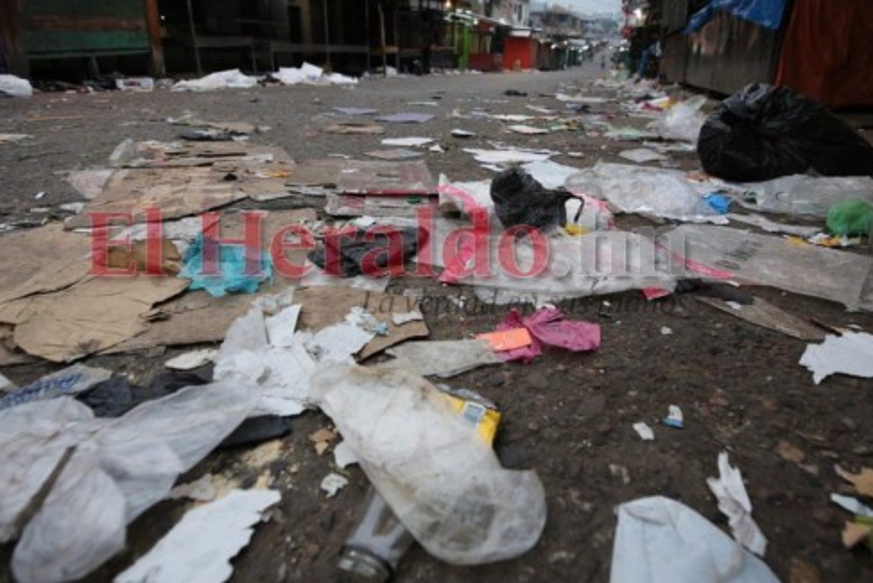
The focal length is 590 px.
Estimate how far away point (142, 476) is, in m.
0.602
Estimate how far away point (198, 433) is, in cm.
66.0
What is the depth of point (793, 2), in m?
2.596
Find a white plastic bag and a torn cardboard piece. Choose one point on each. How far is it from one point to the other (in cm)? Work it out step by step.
White plastic bag: pixel (432, 465), depth ≈ 60.7 cm
Torn cardboard piece: pixel (77, 314), depth ≈ 92.1 cm
Gap in the image plane ≈ 57.1 cm
Depth gap = 92.1 − 60.7 = 31.4 cm
Distance = √(gap in the image plane² + depth gap²) = √(57.1² + 31.4²) = 65.2 cm
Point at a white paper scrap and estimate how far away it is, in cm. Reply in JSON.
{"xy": [859, 359], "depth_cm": 86.1}
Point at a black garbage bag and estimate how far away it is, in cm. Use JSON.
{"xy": [780, 139], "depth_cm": 174.0}
